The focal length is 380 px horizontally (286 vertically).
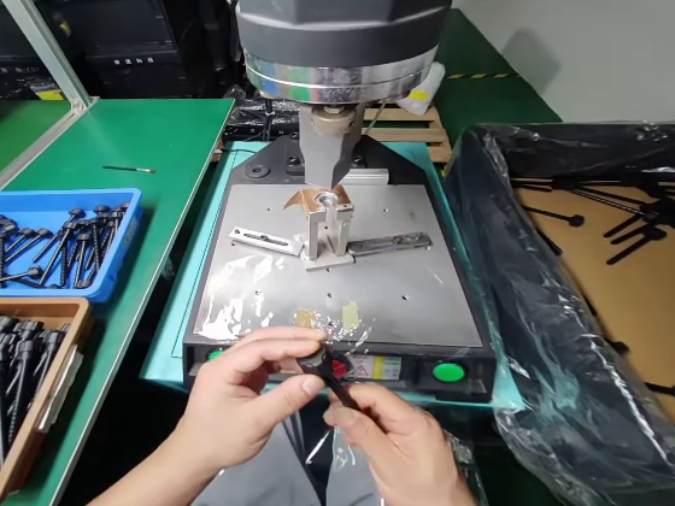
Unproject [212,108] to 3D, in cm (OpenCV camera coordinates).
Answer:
(-30.8, -47.5, 83.1)

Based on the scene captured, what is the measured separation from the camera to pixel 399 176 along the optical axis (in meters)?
0.73

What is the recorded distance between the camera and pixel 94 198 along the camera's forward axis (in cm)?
59.9

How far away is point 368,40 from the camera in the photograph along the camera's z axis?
0.641 feet

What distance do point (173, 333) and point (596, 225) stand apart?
0.76 m

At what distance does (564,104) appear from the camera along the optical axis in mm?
2163

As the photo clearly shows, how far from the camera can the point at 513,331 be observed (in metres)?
0.59

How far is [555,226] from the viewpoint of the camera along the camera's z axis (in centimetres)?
74.8

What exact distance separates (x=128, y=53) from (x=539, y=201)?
56.16 inches

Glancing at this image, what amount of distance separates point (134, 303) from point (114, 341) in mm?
69

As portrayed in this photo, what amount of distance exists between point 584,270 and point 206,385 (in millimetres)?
633

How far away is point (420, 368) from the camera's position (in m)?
0.56

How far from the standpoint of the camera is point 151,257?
573 millimetres

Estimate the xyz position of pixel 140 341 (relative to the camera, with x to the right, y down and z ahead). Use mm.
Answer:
(-314, 183, 605)

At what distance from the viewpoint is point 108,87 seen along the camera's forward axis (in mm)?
1186

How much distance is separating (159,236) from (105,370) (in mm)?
255

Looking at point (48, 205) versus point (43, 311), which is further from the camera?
point (48, 205)

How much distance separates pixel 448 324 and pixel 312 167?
330 millimetres

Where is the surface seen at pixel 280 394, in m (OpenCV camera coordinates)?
(-0.043, 0.127, 0.294)
